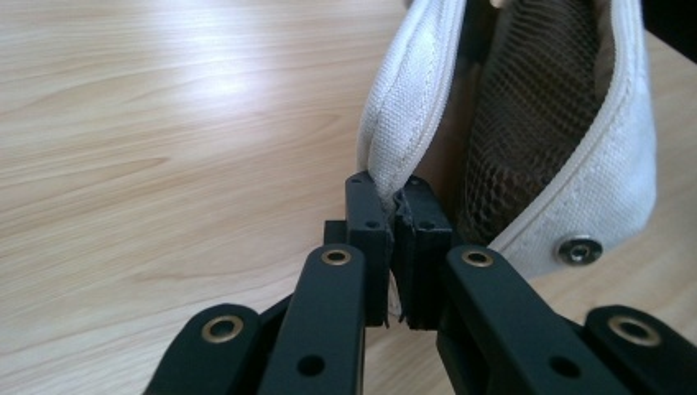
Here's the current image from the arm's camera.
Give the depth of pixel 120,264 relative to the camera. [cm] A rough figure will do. I'd say 14 centimetres.
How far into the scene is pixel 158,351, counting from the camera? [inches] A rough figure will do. Roughly 5 inches.
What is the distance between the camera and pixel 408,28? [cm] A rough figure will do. 10 centimetres, roughly.
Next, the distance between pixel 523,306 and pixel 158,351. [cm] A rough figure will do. Approximately 13 centimetres.
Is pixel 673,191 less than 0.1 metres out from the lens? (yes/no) no
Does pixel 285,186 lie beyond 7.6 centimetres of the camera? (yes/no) yes
